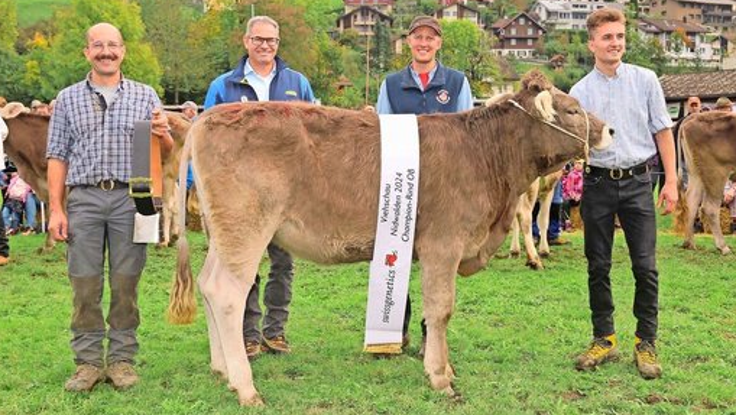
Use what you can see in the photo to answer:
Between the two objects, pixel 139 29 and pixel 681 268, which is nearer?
pixel 681 268

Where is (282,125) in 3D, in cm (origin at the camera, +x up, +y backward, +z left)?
(59, -554, 61)

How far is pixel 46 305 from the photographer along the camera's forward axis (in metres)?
8.63

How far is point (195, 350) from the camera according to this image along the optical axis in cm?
688

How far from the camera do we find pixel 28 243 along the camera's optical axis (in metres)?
13.2

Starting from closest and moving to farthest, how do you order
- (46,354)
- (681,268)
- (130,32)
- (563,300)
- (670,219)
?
1. (46,354)
2. (563,300)
3. (681,268)
4. (670,219)
5. (130,32)

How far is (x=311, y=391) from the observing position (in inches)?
226

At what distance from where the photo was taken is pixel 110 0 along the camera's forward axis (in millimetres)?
61382

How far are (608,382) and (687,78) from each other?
48.8m

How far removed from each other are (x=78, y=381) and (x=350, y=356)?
2196 millimetres

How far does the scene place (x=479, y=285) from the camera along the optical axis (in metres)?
9.54

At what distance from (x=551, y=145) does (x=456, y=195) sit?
899 millimetres

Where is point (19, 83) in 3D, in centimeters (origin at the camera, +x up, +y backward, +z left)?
(983, -6174, 2753)

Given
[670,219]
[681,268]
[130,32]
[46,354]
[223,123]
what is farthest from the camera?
[130,32]

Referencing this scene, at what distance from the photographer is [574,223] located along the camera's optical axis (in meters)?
15.9

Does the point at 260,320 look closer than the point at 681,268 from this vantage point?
Yes

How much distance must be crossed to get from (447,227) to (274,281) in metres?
1.78

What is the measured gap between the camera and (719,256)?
11.7m

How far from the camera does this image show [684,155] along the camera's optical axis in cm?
1246

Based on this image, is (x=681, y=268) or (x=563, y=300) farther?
(x=681, y=268)

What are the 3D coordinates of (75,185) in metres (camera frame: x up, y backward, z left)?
(0.16, -5.83, 2.18)

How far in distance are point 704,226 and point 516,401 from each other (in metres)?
10.9

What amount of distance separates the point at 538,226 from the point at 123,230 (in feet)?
24.8
